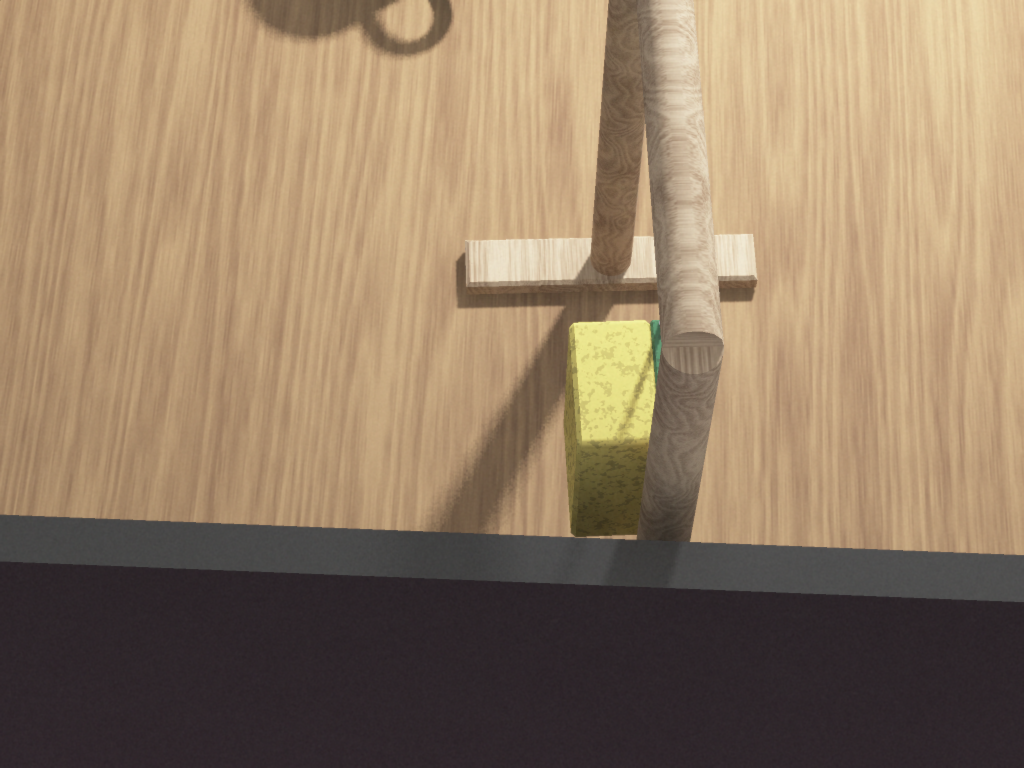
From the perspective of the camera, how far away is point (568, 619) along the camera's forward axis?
93.8cm

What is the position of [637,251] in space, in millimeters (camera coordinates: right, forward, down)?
(69, 1296, -73)

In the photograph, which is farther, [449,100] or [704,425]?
[449,100]

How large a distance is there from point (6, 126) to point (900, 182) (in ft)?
1.680

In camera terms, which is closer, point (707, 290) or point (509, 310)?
point (707, 290)

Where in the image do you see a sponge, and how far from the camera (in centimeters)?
[609, 422], 95.8 centimeters

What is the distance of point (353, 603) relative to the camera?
3.058ft

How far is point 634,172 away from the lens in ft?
3.953

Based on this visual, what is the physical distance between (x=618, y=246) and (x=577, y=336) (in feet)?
0.956

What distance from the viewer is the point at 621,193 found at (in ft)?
3.993

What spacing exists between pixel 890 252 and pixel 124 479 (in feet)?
1.443

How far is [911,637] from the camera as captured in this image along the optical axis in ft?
3.084

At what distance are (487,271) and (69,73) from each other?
0.925 feet

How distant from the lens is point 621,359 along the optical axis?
3.191 ft

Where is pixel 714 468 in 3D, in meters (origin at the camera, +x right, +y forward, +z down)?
(0.107, 1.245, 0.045)

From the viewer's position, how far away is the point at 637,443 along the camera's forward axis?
955 millimetres

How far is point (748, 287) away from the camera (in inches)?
51.06

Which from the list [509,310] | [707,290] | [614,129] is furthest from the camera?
[509,310]
